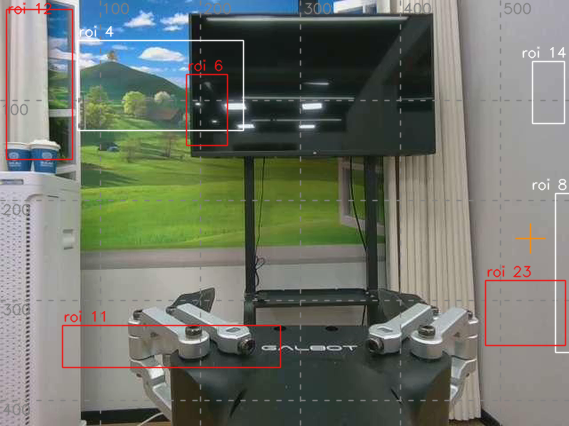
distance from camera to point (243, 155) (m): 1.3
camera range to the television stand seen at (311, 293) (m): 1.5
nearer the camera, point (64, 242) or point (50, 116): point (64, 242)
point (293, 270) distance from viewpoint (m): 1.6
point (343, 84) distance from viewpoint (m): 1.4
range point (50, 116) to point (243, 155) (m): 0.9
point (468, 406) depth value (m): 1.5
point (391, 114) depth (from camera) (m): 1.4
